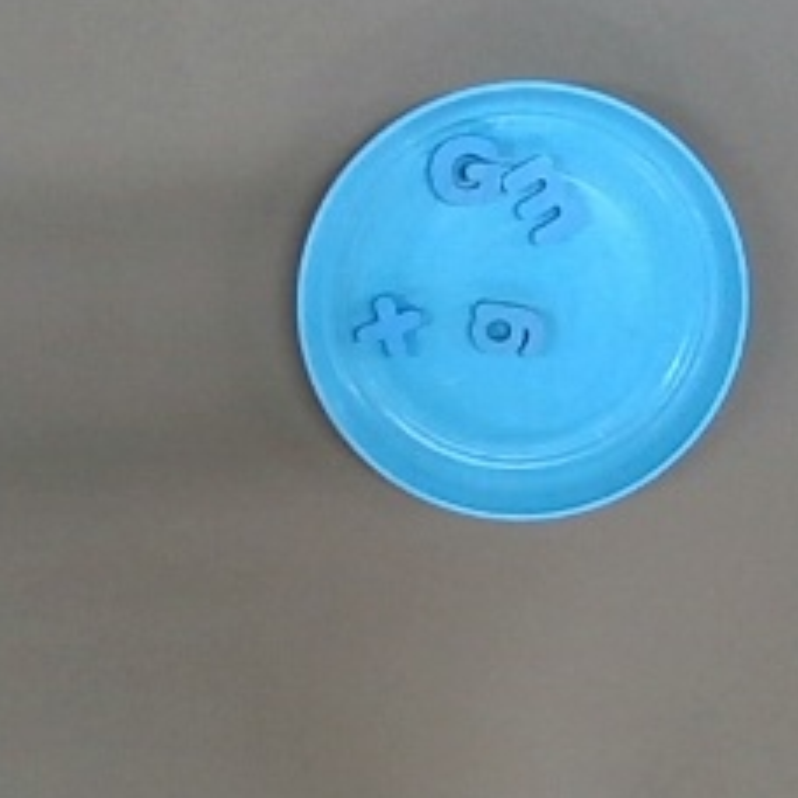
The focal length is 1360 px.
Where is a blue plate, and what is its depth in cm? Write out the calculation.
Pixel: (523, 302)
Edges: (299, 301), (747, 301)
Apparent size = 747 - 299 = 448 px
True size: about 19.7 cm
Depth = focal length * true size / apparent size = 1360 * 19.7 / 448 = 59.8 cm
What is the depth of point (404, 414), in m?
0.626
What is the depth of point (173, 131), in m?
0.598
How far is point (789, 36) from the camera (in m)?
0.585
